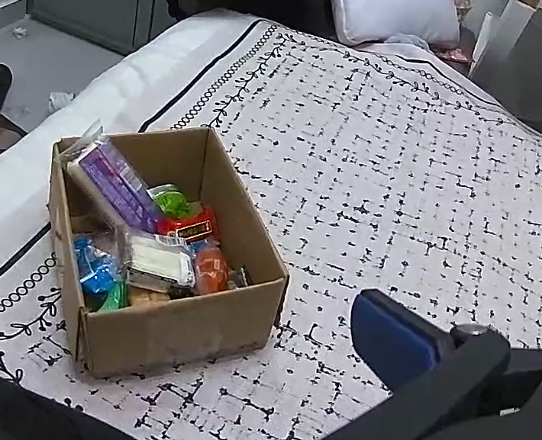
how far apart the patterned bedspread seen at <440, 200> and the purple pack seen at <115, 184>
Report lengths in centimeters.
38 cm
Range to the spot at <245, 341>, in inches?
17 in
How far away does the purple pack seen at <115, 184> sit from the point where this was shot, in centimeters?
47 cm
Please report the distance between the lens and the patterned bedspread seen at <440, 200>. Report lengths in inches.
26 in
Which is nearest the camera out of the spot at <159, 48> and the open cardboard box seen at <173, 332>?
the open cardboard box seen at <173, 332>
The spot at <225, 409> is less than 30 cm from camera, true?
no
